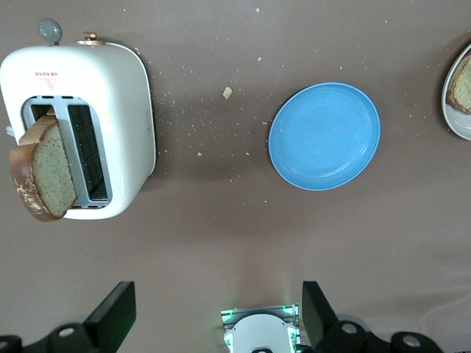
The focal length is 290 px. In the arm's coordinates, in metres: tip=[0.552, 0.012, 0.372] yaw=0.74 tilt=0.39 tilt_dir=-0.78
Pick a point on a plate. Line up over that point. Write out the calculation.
Plate: at (324, 132)
Going straight down, the gripper lands at: (226, 117)
Gap right in the picture ≈ 0.176 m
Gap up in the picture ≈ -0.032 m
Picture right, in the arm's axes = (cos(yaw), sin(yaw)) = (cos(0.74), sin(0.74)) = (0.738, 0.674)
Picture up, in the arm's axes = (-sin(yaw), cos(yaw)) = (-0.674, 0.738)
Move = gap right × picture right + gap up × picture up = 0.176 × (0.738, 0.674) + (-0.032) × (-0.674, 0.738) = (0.151, 0.095) m
Target = tip + move = (0.552, 0.012) + (0.151, 0.095) = (0.703, 0.107) m
Length of the move = √(0.151² + 0.095²) = 0.178 m
Already lined up (within 0.02 m)? 0.178 ≥ 0.02, so no
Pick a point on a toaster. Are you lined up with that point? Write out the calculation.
Toaster: at (92, 80)
Going straight down, the gripper lands at: (226, 117)
Gap right in the picture ≈ -0.146 m
Gap up in the picture ≈ 0.087 m
Picture right, in the arm's axes = (cos(yaw), sin(yaw)) = (cos(0.74), sin(0.74)) = (0.738, 0.674)
Picture up, in the arm's axes = (-sin(yaw), cos(yaw)) = (-0.674, 0.738)
Move = gap right × picture right + gap up × picture up = -0.146 × (0.738, 0.674) + 0.087 × (-0.674, 0.738) = (-0.166, -0.034) m
Target = tip + move = (0.552, 0.012) + (-0.166, -0.034) = (0.386, -0.022) m
Length of the move = √((-0.166)² + (-0.034)²) = 0.169 m
Lined up (within 0.02 m)? 0.169 ≥ 0.02, so no
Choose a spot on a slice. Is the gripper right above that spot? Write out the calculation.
Slice: at (41, 176)
Going straight down, the gripper lands at: (226, 117)
Gap right in the picture ≈ -0.196 m
Gap up in the picture ≈ -0.001 m
Picture right, in the arm's axes = (cos(yaw), sin(yaw)) = (cos(0.74), sin(0.74)) = (0.738, 0.674)
Picture up, in the arm's axes = (-sin(yaw), cos(yaw)) = (-0.674, 0.738)
Move = gap right × picture right + gap up × picture up = -0.196 × (0.738, 0.674) + (-0.001) × (-0.674, 0.738) = (-0.144, -0.133) m
Target = tip + move = (0.552, 0.012) + (-0.144, -0.133) = (0.408, -0.121) m
Length of the move = √((-0.144)² + (-0.133)²) = 0.196 m
Lined up (within 0.02 m)? 0.196 ≥ 0.02, so no
